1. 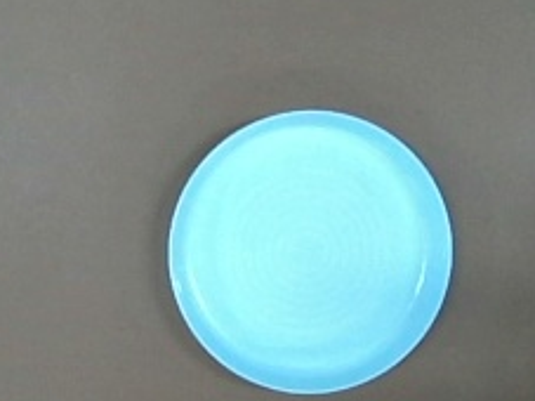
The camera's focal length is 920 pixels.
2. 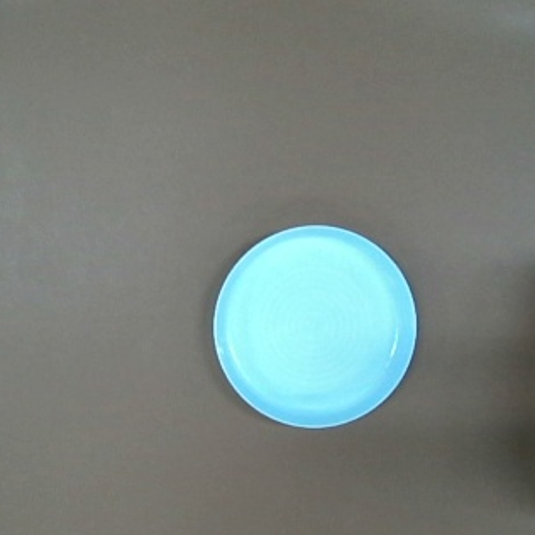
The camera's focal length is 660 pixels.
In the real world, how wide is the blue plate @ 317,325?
Close to 18.8cm.
